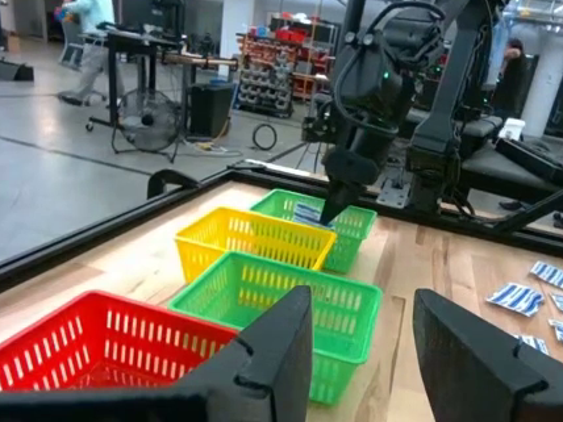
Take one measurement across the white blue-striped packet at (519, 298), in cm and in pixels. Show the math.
True size ≈ 5.5 cm
Edge pixels: (497, 290), (539, 306)
Size in pixels = √((539 − 497)² + (306 − 290)²) = 45 px
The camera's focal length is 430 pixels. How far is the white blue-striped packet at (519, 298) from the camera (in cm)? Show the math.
Depth = focal length × true size ÷ size in pixels = 430 × 5.5 ÷ 45 = 52.6 cm
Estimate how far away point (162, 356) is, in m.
0.323
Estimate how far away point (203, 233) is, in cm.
49.4
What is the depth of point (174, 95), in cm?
373.3
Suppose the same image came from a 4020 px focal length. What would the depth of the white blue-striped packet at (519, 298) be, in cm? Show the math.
Depth = focal length × true size ÷ size in pixels = 4020 × 5.5 ÷ 45 = 491.3 cm
